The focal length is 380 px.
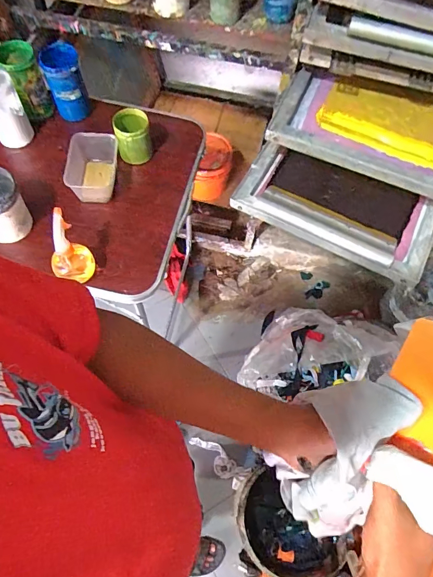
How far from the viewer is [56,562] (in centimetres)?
21.1

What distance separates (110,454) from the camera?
0.974 ft

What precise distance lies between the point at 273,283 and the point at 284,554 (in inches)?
39.90

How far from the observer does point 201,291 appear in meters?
1.664

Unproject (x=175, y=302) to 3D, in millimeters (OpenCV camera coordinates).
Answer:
(-173, 63, 1604)

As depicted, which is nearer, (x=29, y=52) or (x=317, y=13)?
(x=317, y=13)

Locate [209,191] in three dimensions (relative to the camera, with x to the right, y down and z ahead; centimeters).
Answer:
(-2.9, -38.5, 159.8)

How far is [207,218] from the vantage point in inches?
65.36

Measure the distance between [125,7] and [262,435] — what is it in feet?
4.267

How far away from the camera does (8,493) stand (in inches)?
7.94

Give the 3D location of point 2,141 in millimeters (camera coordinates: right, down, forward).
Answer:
(-546, -370, 1008)

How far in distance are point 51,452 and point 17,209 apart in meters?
0.766

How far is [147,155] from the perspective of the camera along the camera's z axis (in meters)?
1.028

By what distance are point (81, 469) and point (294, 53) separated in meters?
0.952

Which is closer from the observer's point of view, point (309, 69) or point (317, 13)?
point (317, 13)

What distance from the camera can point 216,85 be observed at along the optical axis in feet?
6.374

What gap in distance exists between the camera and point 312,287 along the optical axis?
1.681 metres

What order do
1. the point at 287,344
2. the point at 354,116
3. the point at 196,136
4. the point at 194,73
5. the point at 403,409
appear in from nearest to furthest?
the point at 403,409 < the point at 354,116 < the point at 196,136 < the point at 287,344 < the point at 194,73

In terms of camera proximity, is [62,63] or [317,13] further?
[62,63]

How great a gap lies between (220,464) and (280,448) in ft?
3.607

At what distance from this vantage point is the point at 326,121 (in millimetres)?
937

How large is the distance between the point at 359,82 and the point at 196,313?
975mm

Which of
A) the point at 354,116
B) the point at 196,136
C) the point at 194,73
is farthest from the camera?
the point at 194,73
